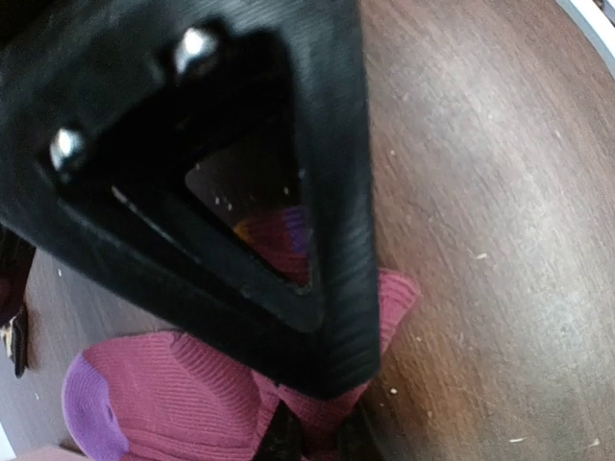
depth at pixel 377,436 = 10 cm
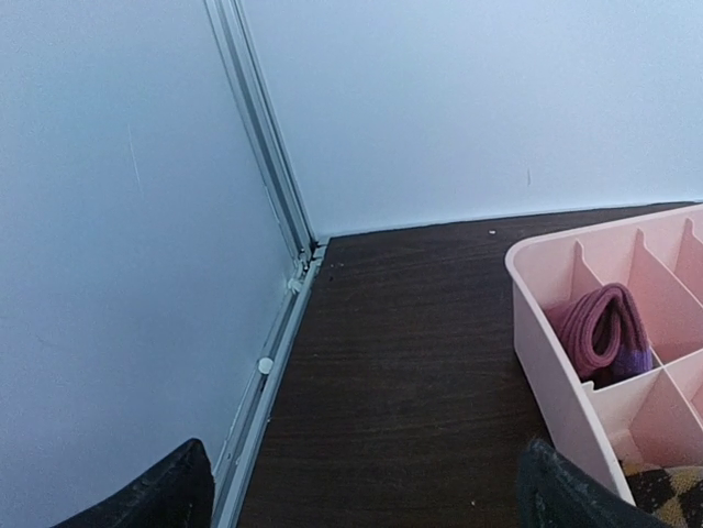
depth at pixel 127,337 = 21 cm
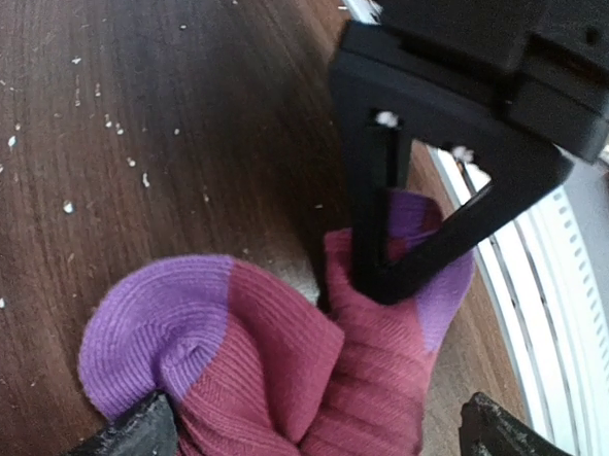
depth at pixel 254,48 = 15 cm
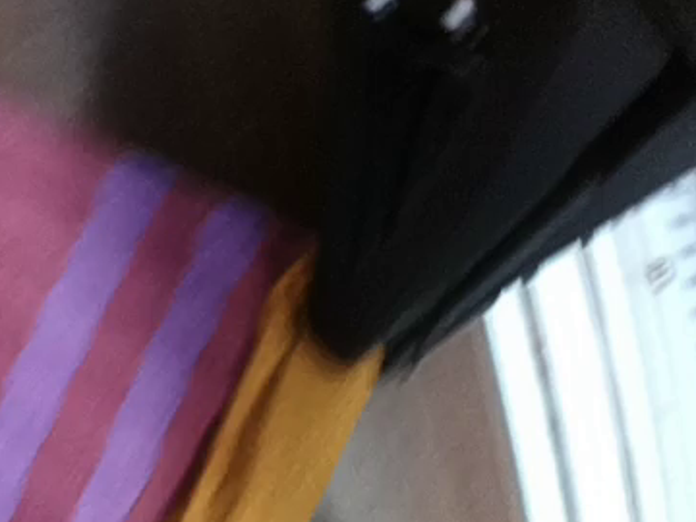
depth at pixel 55,385 = 10 cm
